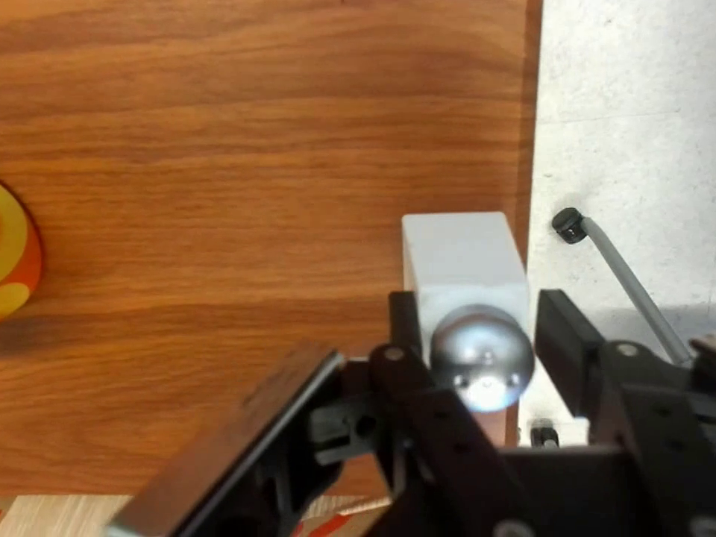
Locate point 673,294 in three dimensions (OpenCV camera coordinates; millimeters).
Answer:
(605, 49, 1017)

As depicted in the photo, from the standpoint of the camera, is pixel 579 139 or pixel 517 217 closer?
pixel 517 217

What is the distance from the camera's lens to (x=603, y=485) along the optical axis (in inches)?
3.40

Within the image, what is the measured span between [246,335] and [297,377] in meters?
0.110

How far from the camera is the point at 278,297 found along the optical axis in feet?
0.697

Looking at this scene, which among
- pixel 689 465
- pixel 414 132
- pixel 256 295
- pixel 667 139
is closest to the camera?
pixel 689 465

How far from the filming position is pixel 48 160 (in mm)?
201

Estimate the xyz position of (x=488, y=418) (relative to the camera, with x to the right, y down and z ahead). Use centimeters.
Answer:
(5.5, 6.3, 22.7)

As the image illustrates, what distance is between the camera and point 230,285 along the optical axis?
0.698ft

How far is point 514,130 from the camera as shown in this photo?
0.590ft

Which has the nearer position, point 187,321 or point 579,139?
point 187,321

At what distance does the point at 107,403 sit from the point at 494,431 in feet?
0.547

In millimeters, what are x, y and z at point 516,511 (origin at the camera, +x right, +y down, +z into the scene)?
(21, 32, 71)

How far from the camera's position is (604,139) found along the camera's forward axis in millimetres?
915

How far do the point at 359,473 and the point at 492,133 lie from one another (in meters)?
0.160

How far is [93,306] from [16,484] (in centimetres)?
10.9

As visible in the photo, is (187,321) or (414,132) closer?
(414,132)

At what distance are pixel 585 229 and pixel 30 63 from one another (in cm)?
91.9

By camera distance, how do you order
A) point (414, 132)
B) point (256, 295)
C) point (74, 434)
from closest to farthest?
1. point (414, 132)
2. point (256, 295)
3. point (74, 434)

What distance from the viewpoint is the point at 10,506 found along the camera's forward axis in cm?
26.4

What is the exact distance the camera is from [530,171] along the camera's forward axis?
0.603 ft

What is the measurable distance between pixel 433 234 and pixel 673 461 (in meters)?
0.094

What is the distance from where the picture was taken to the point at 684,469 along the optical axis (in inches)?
3.11
